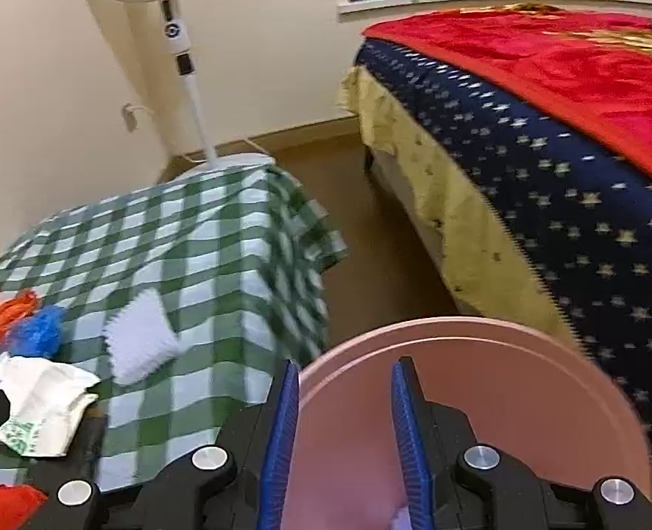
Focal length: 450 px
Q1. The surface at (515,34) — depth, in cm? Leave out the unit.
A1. 58.1

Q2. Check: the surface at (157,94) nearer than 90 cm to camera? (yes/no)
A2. no

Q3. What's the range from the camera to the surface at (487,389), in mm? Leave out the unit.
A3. 340

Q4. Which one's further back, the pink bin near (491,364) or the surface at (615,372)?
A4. pink bin near (491,364)

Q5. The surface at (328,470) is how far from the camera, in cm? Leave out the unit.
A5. 33.0

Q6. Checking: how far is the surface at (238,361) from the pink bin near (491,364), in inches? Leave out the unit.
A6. 7.6

